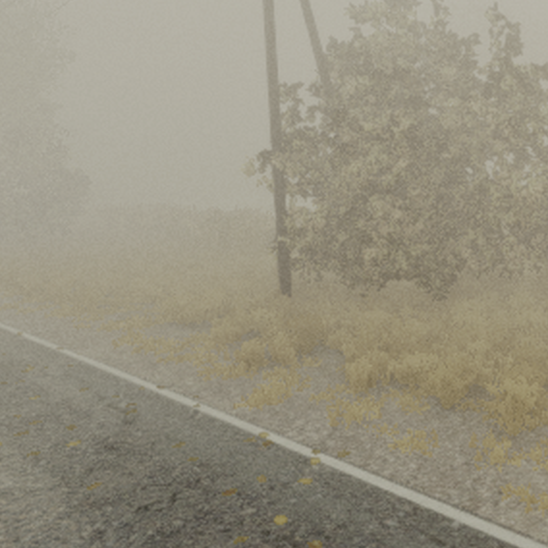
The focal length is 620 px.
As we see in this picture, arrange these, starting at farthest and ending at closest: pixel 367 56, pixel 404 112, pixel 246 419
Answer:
1. pixel 367 56
2. pixel 404 112
3. pixel 246 419

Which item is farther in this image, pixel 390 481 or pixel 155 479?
pixel 155 479

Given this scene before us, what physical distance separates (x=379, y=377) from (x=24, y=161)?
3125 cm

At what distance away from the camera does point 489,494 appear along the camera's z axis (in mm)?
5898

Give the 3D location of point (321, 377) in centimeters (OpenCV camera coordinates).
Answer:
(84, 169, 1012)

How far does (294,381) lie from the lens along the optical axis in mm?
9793

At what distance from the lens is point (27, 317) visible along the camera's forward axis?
17.9 meters

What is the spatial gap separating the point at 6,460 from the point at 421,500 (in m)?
4.98

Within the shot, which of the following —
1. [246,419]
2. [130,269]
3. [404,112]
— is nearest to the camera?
[246,419]

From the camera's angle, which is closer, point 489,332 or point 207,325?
point 489,332

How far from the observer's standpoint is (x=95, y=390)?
34.0 ft

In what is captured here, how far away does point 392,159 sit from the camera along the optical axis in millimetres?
12502

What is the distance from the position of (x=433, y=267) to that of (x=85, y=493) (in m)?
8.08

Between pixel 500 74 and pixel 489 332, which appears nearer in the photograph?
pixel 489 332

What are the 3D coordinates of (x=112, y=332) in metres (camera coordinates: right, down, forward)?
(-3.46, 1.34, 15.01)

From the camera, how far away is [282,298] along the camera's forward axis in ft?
45.1

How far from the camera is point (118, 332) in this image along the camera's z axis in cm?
1494

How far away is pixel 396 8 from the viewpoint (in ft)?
45.6

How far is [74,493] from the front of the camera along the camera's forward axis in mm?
6903

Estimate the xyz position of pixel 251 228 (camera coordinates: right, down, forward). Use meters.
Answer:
(-0.65, -1.77, 24.73)

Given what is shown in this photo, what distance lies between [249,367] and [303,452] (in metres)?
3.90

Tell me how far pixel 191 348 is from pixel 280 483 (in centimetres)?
630

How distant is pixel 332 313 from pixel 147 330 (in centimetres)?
443
